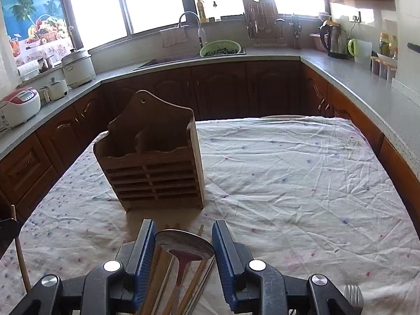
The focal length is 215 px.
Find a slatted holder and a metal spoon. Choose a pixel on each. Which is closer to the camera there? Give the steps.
Slatted holder: pixel (155, 157), depth: about 29.1 cm
Metal spoon: pixel (185, 244), depth: about 11.5 cm
Compare the depths: 11.5 < 29.1
Closer: metal spoon
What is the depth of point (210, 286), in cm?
23.4
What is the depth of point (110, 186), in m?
0.436
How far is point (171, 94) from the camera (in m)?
1.423
